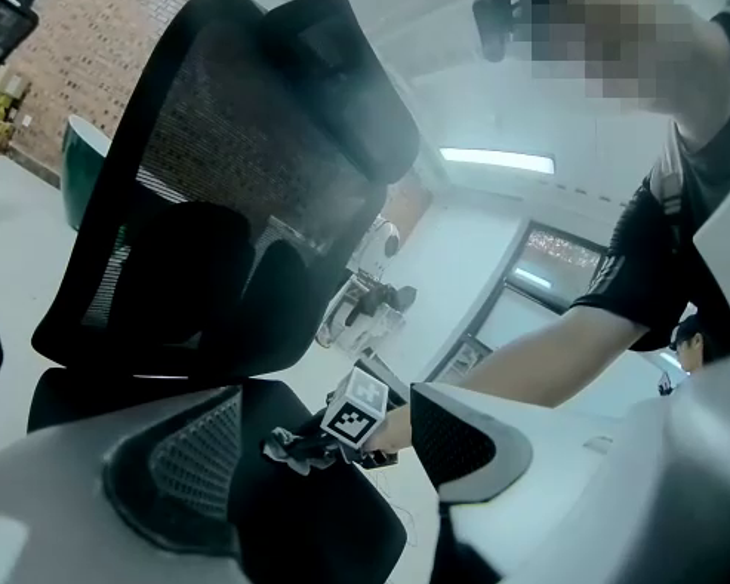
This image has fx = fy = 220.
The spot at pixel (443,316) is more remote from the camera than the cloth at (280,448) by 2309 mm.
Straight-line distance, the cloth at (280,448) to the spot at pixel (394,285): 2937 mm.
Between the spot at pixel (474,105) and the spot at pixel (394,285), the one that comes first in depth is the spot at pixel (474,105).
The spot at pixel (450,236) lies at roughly 2916 mm from the camera.
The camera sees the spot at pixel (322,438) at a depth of 307 mm.
